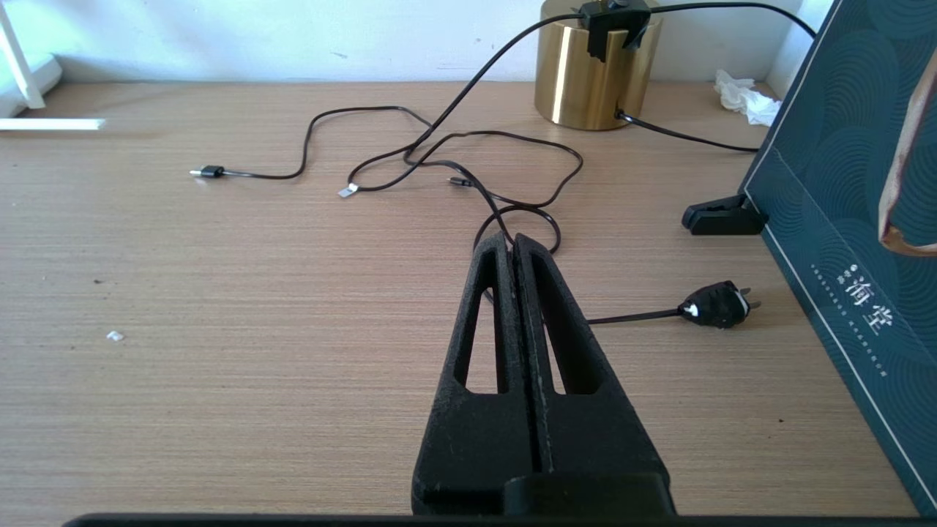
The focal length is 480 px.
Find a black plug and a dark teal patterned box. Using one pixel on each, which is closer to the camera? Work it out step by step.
Black plug: pixel (717, 306), depth ≈ 33.3 cm
Dark teal patterned box: pixel (864, 286), depth ≈ 30.1 cm
Depths: 30.1 < 33.3
Closer: dark teal patterned box
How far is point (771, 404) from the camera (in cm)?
30.0
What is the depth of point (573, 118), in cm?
50.2
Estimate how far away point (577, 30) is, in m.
0.44
